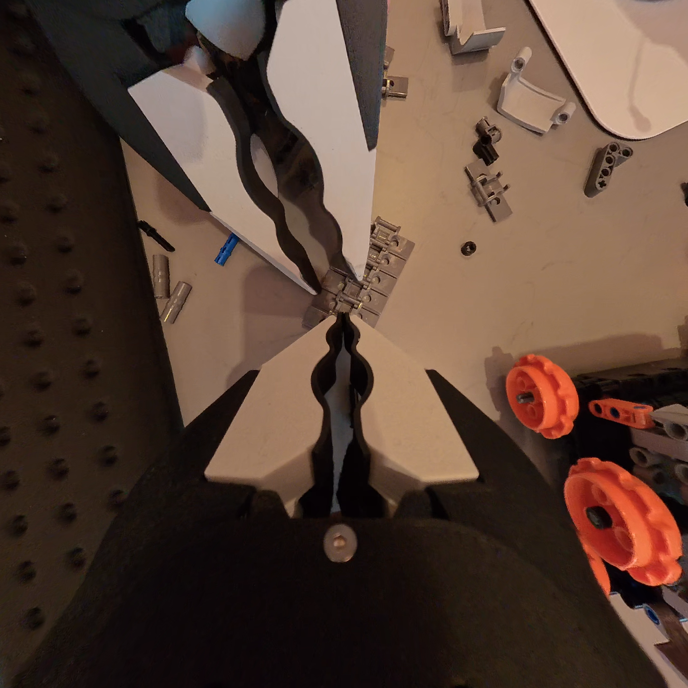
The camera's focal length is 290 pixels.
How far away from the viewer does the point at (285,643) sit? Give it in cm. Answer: 3.9 cm
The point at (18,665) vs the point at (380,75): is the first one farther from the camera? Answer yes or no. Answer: Yes
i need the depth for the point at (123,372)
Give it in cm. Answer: 14.5 cm
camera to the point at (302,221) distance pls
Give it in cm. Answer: 17.1 cm
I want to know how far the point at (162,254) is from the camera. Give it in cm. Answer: 16.8 cm
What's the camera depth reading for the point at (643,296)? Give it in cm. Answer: 17.1 cm
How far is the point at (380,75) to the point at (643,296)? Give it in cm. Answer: 19.4 cm
